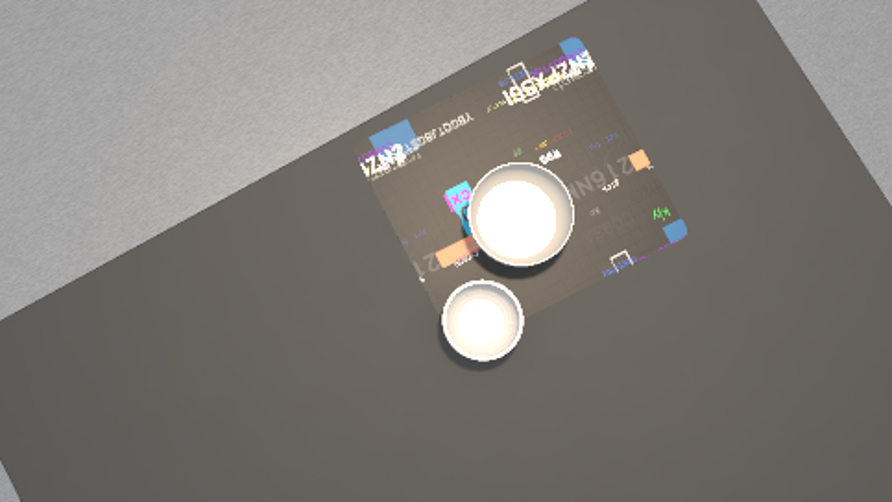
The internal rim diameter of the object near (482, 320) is 3 inches.
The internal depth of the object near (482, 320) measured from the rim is 1 inch.
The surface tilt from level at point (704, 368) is 0°.
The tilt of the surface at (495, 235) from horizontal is 1°.
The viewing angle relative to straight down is 10°.
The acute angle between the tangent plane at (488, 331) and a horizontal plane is 1°.
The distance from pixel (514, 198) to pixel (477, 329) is 6 inches.
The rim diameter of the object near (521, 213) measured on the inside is 4 inches.
